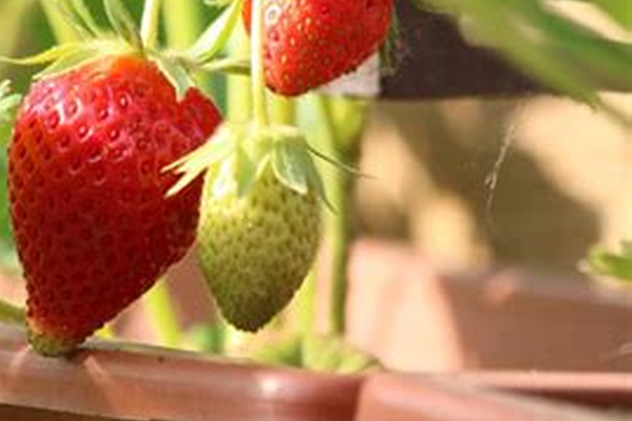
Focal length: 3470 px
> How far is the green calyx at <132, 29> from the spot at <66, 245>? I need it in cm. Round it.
3 cm.
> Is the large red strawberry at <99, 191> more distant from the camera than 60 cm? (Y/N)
N.
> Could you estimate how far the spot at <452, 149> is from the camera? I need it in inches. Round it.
27 in.
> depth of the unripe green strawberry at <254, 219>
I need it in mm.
458 mm.
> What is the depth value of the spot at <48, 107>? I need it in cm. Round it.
47 cm.
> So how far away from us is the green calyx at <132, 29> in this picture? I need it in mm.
477 mm.
